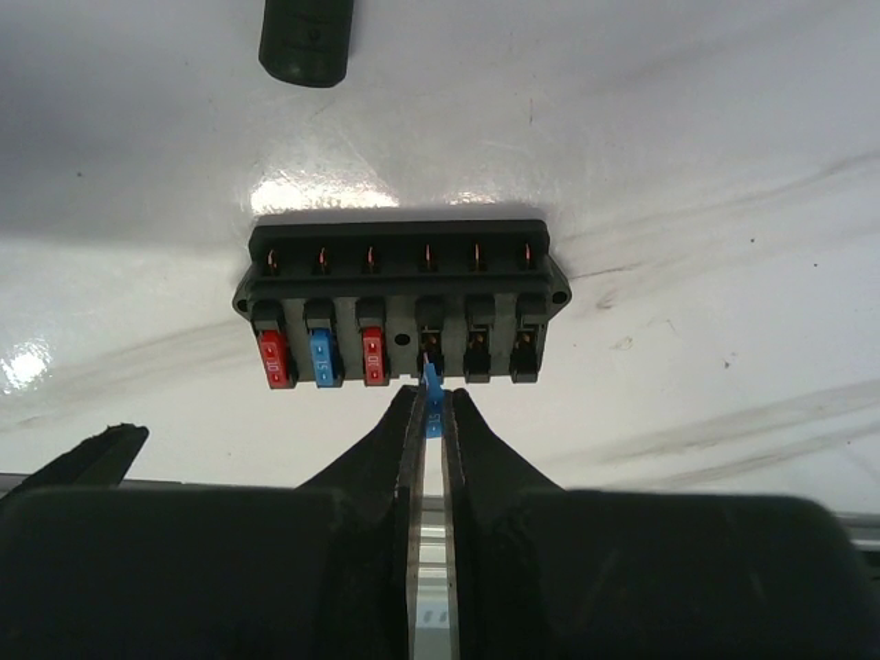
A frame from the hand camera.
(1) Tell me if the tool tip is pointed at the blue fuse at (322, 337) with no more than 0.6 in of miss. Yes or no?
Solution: No
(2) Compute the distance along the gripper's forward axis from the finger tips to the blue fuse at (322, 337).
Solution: Approximately 1.9 cm
